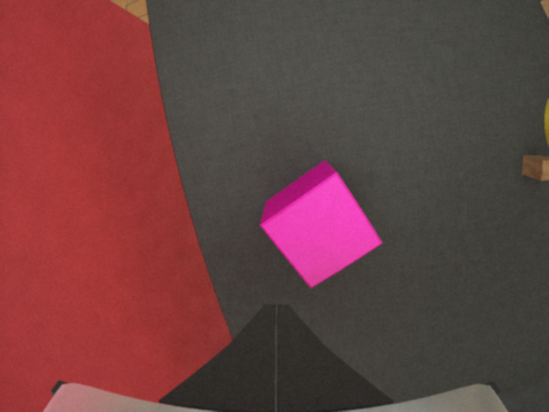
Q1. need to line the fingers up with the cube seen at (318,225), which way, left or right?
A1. right

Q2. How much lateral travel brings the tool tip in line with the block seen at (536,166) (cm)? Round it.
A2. right: 27 centimetres

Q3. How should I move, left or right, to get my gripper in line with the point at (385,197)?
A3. right

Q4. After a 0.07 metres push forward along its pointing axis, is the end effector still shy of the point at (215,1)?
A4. yes

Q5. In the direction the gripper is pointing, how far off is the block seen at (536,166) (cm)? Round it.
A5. 11 centimetres

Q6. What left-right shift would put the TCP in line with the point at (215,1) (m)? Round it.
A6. left: 0.05 metres

